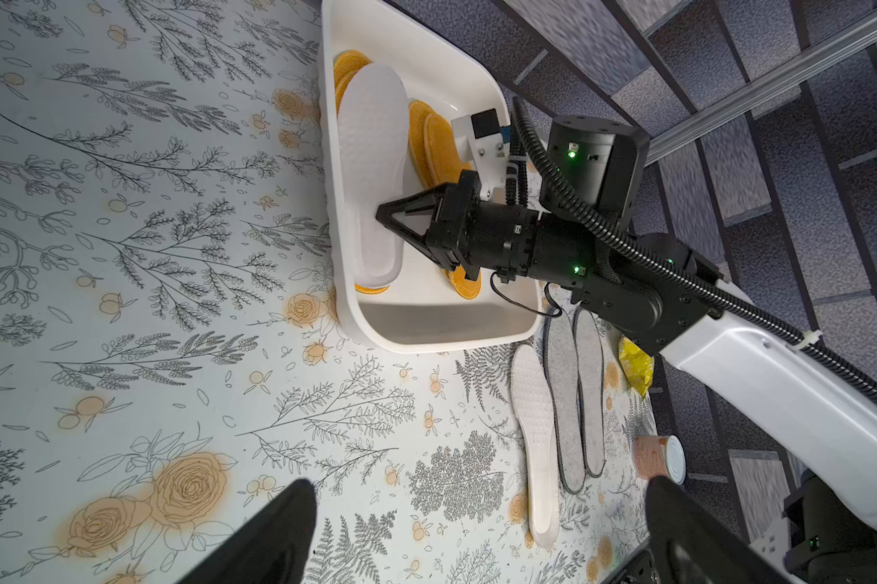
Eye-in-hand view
The white insole at pixel (371, 156) - right of the hand or not?
[A] No
[B] Yes

[A]

How far must you still advance to be level with the white insole at pixel (371, 156)?
[A] 12.3 inches
[B] 8.2 inches

[A]

Up-down offset from the TCP line to the white insole at pixel (371, 156), per the wrist camera?
[A] 2.1 inches down
[B] 2.1 inches up

[B]

